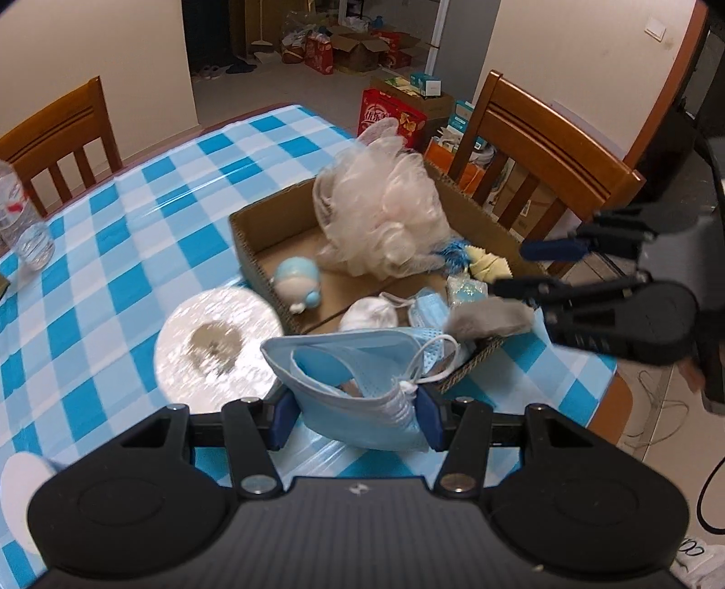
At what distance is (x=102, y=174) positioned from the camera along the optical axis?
1.522 m

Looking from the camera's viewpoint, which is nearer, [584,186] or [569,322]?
[569,322]

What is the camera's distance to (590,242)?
0.628 feet

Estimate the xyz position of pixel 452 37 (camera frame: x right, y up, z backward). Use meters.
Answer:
(0.559, 1.603, -1.608)

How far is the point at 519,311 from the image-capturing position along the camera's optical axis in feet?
0.922

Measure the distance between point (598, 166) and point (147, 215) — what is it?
0.763 metres

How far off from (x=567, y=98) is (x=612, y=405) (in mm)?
1496

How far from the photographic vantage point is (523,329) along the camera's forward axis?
28.9 cm

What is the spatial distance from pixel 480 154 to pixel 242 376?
1651 mm

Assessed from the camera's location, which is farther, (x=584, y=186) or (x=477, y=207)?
(x=584, y=186)

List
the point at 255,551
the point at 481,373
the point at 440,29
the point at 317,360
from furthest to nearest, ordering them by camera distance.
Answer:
the point at 440,29 → the point at 481,373 → the point at 317,360 → the point at 255,551

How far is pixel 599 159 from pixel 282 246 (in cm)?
57.7

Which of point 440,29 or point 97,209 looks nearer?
point 97,209

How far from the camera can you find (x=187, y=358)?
20.8 cm

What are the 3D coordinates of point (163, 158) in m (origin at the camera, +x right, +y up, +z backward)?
(-0.348, 0.241, -0.488)

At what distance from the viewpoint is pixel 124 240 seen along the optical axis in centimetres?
38.1

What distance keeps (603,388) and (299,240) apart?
42.3cm

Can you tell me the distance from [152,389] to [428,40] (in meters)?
4.313

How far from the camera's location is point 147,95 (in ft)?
4.605

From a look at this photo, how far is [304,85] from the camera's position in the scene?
238.9 cm

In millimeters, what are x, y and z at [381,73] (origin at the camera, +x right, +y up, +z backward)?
(178, 2060, -2680)

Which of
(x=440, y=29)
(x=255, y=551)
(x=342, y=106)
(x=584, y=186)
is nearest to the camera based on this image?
(x=255, y=551)

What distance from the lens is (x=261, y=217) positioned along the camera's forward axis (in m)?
0.341
